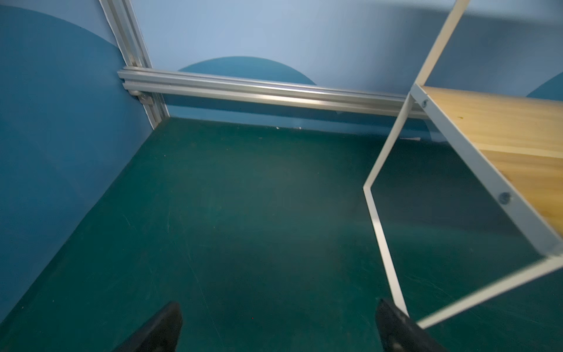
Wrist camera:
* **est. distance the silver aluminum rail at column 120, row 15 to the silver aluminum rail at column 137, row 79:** 92 millimetres
